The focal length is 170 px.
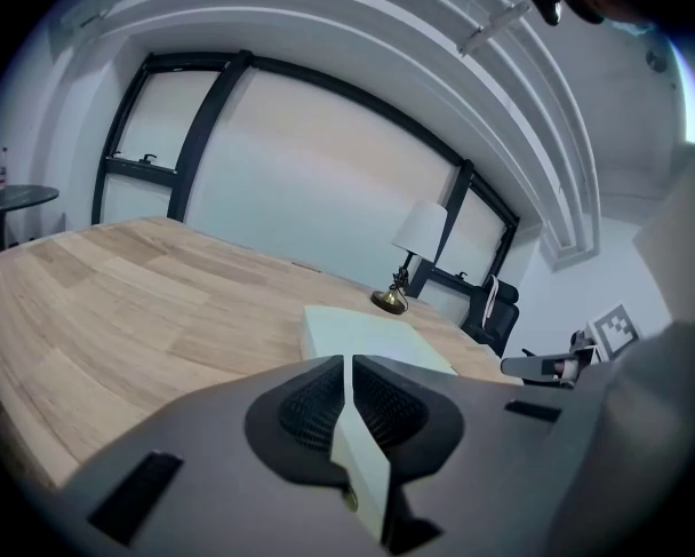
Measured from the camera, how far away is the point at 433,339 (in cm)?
47.9

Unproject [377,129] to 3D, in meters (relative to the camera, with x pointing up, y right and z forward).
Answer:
(0.901, 0.182, 0.839)

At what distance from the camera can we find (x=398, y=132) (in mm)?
863

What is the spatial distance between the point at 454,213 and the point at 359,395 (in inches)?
52.76

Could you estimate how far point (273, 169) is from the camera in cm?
81.2

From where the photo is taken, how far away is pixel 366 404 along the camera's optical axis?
0.296 ft

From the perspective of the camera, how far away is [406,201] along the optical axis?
40.61 inches

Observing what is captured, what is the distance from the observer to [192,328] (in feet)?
0.612

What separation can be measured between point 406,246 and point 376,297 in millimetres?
198

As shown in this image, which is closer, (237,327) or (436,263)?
(237,327)

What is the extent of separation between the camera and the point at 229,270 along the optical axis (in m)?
0.376

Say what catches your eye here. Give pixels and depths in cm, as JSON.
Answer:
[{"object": "folder", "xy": [373, 332], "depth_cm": 27.2}]

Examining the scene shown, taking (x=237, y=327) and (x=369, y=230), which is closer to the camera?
(x=237, y=327)

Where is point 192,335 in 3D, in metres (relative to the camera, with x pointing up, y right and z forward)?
(-0.077, -0.203, 0.177)

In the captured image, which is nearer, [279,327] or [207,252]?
[279,327]

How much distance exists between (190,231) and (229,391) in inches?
27.25

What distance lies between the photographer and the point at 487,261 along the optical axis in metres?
1.368

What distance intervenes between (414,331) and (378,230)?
0.830 metres
